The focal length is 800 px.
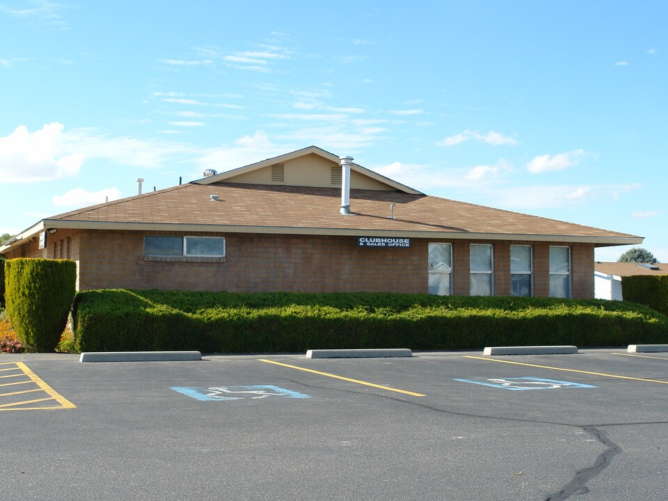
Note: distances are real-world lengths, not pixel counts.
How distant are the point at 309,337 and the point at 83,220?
6.15 metres

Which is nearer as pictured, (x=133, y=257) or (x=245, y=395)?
(x=245, y=395)

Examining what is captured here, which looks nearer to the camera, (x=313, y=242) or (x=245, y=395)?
(x=245, y=395)

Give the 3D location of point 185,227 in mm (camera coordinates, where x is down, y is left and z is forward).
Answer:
(-573, 3763, 20248)

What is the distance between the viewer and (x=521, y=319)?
2119 centimetres

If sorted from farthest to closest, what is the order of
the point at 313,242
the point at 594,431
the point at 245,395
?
the point at 313,242 → the point at 245,395 → the point at 594,431

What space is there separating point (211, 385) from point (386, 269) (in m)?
11.5

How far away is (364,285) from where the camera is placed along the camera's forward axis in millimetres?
22524

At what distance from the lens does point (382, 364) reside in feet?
52.9

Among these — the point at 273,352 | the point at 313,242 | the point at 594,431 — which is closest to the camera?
the point at 594,431

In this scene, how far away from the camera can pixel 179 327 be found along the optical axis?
17881 mm

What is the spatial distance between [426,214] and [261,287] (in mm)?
6346

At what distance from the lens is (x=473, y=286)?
23897 mm

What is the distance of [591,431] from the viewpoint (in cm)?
852

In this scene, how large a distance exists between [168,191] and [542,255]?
1157 cm

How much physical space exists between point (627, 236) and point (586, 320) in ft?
13.7

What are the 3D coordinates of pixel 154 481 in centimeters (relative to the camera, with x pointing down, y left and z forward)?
(177, 137, 610)

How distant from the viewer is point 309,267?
22.0 meters

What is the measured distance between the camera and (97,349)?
1723cm

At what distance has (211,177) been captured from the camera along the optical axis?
26056 millimetres

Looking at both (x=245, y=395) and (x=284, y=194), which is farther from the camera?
(x=284, y=194)

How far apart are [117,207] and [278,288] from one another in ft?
15.7

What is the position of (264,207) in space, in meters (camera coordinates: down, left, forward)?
(-1.27, 2.03, 23.46)
